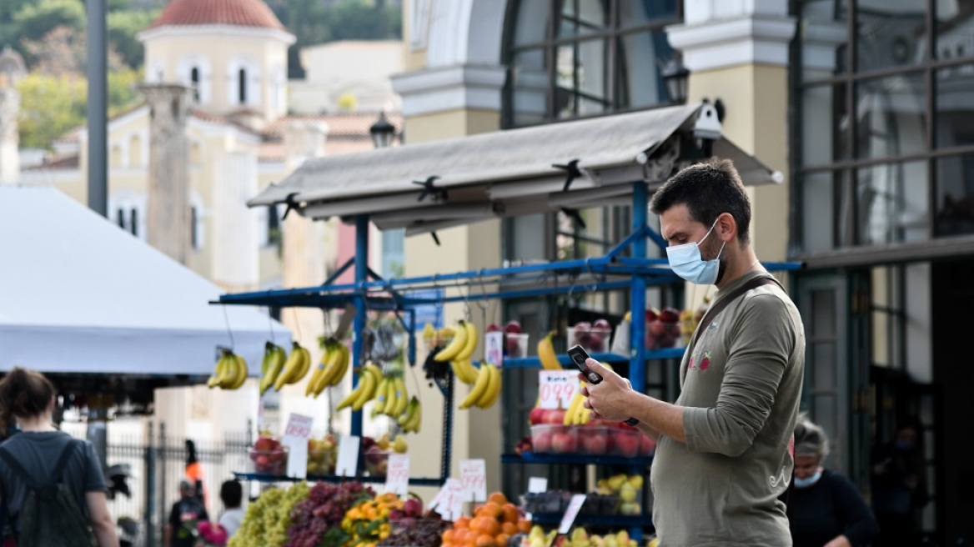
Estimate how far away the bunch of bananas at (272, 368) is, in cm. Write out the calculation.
Edge pixels: (270, 341), (261, 395)
Real size ≈ 31.8 cm
Size in the image = √((270 - 261)² + (395 - 341)²) = 55 px
Focal length ≈ 1810 px
Distance from the camera = focal length · real size / size in the image = 1810 · 31.8 / 55 = 1046.5 cm
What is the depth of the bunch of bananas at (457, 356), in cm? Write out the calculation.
Edge pixels: (464, 320), (464, 383)
Real size ≈ 34.1 cm
Size in the image = 383 - 320 = 63 px
Distance from the camera = focal length · real size / size in the image = 1810 · 34.1 / 63 = 979.7 cm
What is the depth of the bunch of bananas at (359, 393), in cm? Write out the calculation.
Edge pixels: (371, 362), (339, 410)
Real size ≈ 32.7 cm
Size in the image = √((371 - 339)² + (410 - 362)²) = 58 px
Distance from the camera = focal length · real size / size in the image = 1810 · 32.7 / 58 = 1020.5 cm
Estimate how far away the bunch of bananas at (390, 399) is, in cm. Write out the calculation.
Edge pixels: (393, 376), (393, 417)
Real size ≈ 23.4 cm
Size in the image = 417 - 376 = 41 px
Distance from the camera = focal length · real size / size in the image = 1810 · 23.4 / 41 = 1033.0 cm
